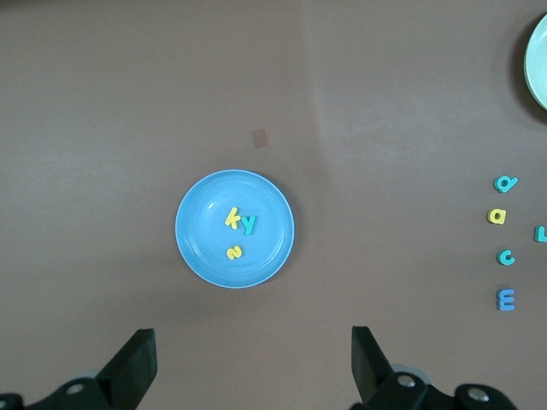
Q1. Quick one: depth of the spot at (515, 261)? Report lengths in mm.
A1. About 557 millimeters from the camera.

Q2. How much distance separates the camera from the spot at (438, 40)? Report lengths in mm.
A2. Looks like 538 millimeters.

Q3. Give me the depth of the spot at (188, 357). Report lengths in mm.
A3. 591 millimeters or so.

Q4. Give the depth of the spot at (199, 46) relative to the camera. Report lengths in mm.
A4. Estimated at 553 millimeters.

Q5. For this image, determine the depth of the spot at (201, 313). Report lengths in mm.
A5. 585 millimeters.

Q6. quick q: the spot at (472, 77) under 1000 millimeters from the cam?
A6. yes

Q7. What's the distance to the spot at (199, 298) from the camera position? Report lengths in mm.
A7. Somewhere near 583 millimeters.

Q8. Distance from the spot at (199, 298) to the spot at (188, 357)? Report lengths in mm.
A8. Roughly 111 millimeters.

